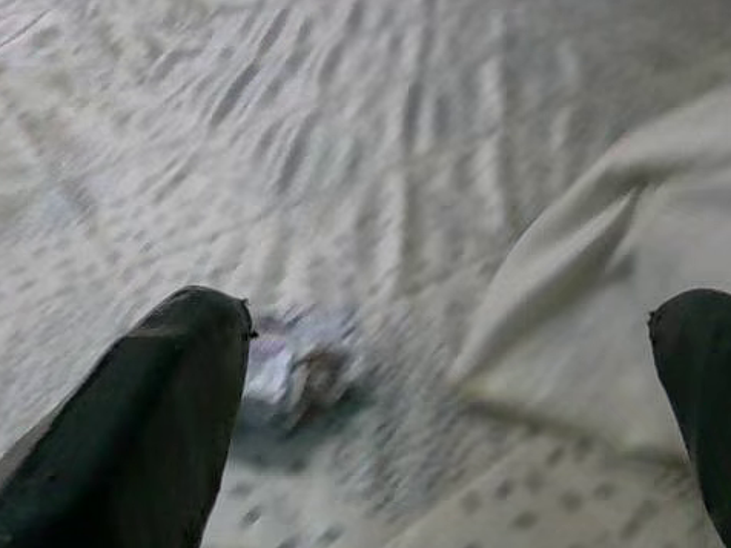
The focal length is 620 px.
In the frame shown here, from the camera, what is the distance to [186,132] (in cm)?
45.7

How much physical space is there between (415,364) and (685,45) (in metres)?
0.52

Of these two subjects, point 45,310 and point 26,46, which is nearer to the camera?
point 45,310

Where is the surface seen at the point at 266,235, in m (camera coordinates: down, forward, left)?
(-0.023, 0.377, 0.058)

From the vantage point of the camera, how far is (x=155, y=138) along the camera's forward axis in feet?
1.48

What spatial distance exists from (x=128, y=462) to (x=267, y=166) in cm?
38.0

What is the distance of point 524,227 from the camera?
392mm

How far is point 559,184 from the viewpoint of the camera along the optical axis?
428mm

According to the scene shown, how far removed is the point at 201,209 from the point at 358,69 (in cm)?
22.3

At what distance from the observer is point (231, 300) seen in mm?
97

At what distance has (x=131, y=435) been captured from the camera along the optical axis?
6.4 centimetres

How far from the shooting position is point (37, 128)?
1.493 feet

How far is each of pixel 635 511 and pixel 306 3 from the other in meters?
0.57

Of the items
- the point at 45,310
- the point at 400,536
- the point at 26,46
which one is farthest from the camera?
the point at 26,46

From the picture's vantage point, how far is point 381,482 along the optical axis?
26.4cm

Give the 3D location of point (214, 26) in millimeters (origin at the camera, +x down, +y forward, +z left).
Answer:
(-230, 592, 140)

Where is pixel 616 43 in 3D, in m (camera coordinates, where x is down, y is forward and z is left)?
(-0.233, 0.617, -0.254)

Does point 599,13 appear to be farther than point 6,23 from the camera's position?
Yes

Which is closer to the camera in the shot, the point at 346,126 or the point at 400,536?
the point at 400,536

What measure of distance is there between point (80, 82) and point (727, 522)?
537 millimetres

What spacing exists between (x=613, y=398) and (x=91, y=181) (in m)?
0.34

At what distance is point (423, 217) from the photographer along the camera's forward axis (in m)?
0.40

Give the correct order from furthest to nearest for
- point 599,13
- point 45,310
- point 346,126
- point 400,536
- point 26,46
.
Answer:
point 599,13 → point 26,46 → point 346,126 → point 45,310 → point 400,536
